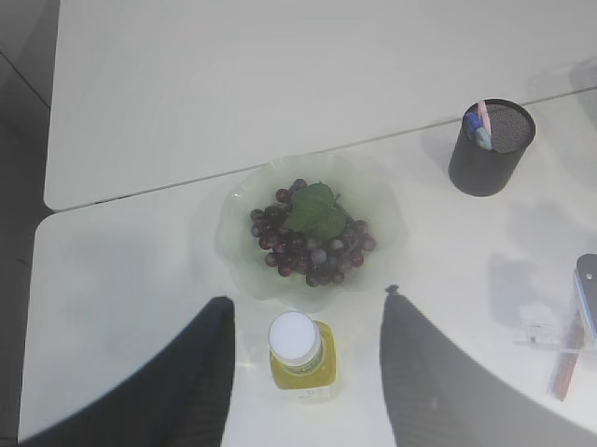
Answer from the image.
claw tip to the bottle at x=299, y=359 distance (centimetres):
25.0
